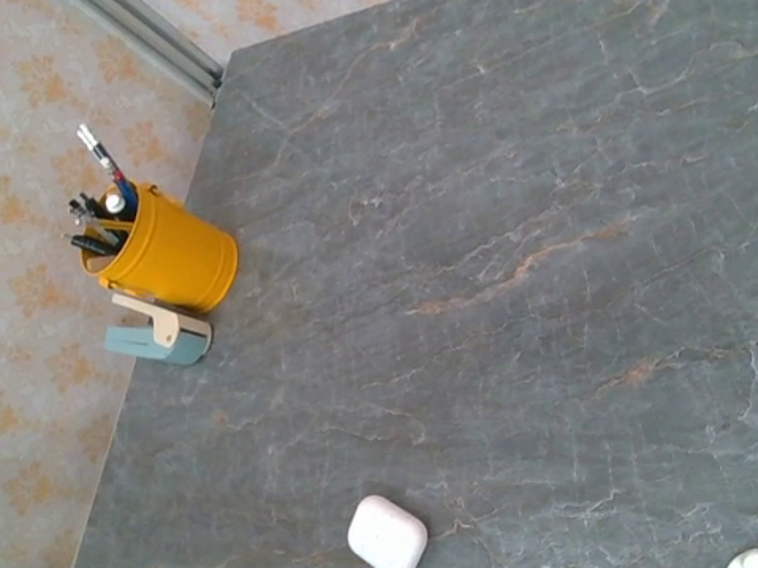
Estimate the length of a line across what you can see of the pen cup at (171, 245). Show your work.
Physical size: about 9.0 cm
Edges: (139, 294), (191, 215)
Apparent size = sqrt((191 - 139)^2 + (294 - 215)^2) = 95 px
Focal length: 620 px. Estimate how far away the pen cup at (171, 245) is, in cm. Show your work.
Depth = focal length * physical size / apparent size = 620 * 9.0 / 95 = 58.7 cm
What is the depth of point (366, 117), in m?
0.57
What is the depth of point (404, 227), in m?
0.51
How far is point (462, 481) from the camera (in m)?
0.42
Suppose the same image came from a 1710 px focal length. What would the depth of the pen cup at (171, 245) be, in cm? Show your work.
Depth = focal length * physical size / apparent size = 1710 * 9.0 / 95 = 162.0 cm
